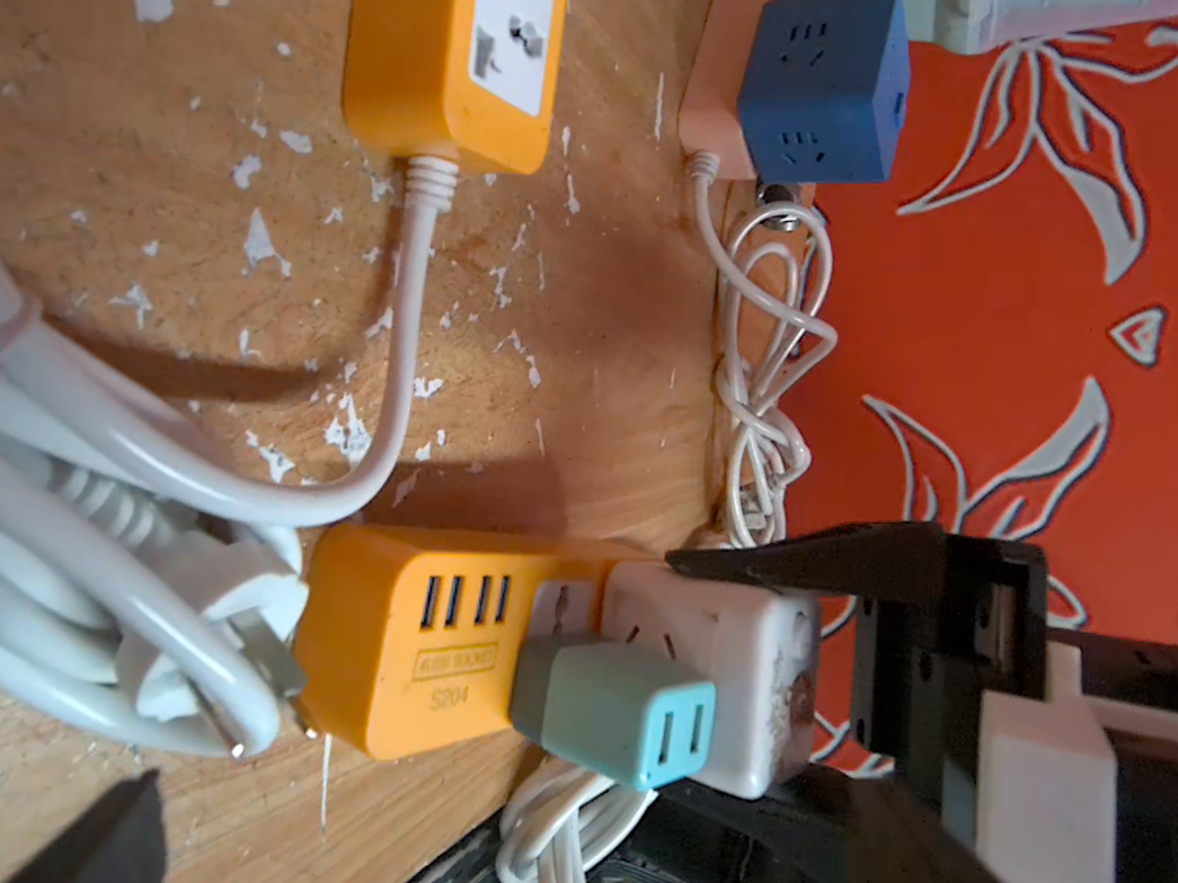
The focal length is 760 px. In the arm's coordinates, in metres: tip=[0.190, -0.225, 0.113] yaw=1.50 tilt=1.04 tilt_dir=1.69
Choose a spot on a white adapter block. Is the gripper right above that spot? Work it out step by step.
White adapter block: at (724, 670)
Going straight down, the gripper lands at: (214, 669)
Offset right in the image ≈ 0.129 m
Offset up in the image ≈ -0.063 m
Image right, in the arm's axes = (cos(yaw), sin(yaw)) = (cos(1.50), sin(1.50)) = (0.071, 0.997)
Image up, in the arm's axes = (-sin(yaw), cos(yaw)) = (-0.997, 0.071)
Move = offset right × image right + offset up × image up = 0.129 × (0.071, 0.997) + (-0.063) × (-0.997, 0.071) = (0.072, 0.124) m
Target = tip + move = (0.190, -0.225) + (0.072, 0.124) = (0.262, -0.101) m
Length of the move = √(0.072² + 0.124²) = 0.143 m
Lined up (within 0.02 m)? 0.143 ≥ 0.02, so no
